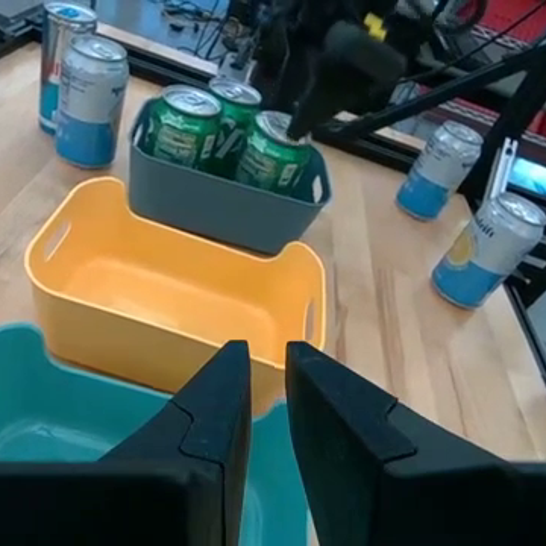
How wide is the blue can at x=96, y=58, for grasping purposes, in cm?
6.1 centimetres
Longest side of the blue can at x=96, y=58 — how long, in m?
0.133 metres
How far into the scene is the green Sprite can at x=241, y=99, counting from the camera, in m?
0.483 metres
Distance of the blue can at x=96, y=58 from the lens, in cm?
46.6 centimetres
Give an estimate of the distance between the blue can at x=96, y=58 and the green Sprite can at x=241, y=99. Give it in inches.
5.7 inches
